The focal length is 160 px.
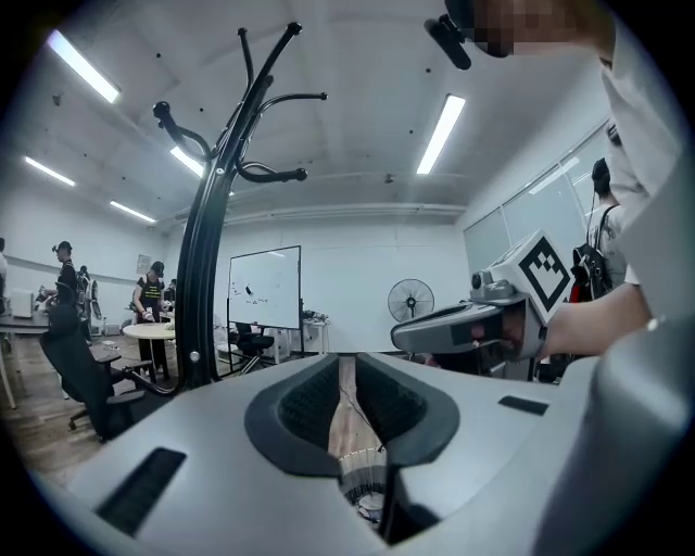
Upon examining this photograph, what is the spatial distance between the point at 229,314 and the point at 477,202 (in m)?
4.34

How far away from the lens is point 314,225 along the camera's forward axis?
334.2 cm

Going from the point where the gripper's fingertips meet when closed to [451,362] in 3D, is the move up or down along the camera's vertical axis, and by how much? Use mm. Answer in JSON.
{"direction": "down", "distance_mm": 42}

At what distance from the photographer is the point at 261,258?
1.85 m

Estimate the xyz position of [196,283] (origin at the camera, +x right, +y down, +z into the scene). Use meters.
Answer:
(-0.180, 0.011, 0.157)

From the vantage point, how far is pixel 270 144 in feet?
7.29

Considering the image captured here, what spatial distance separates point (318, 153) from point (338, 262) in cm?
209.5

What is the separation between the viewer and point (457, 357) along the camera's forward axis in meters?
0.14

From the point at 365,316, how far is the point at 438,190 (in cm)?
307.9

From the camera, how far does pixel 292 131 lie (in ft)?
6.80

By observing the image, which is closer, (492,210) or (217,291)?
(492,210)

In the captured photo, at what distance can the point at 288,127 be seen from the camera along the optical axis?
197.9 cm

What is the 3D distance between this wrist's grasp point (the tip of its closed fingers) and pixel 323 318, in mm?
2640

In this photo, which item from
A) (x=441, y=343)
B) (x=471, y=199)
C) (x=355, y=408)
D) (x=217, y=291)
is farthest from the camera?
(x=217, y=291)

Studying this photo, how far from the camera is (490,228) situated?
82.58 inches

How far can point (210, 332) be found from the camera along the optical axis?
175 millimetres

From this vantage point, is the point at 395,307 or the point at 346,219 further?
the point at 346,219

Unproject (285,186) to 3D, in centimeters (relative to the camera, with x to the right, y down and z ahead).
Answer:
(-125.3, -184.8, 305.4)

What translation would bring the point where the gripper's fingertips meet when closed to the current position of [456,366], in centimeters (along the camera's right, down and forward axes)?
(11.5, 4.8, 3.7)

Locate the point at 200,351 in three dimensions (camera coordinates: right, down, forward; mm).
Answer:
(-177, 93, 150)

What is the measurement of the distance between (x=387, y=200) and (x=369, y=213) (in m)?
0.64

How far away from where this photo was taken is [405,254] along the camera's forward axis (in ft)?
10.19

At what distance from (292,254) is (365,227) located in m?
1.98

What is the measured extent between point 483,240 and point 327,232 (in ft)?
9.61

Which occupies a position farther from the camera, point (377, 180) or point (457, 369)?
point (377, 180)

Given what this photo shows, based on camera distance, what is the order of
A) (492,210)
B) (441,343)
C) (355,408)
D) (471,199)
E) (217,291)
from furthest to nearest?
(217,291)
(471,199)
(492,210)
(355,408)
(441,343)

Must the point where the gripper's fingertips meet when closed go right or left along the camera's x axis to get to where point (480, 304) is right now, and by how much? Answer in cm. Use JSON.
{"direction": "right", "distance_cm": 13.5}
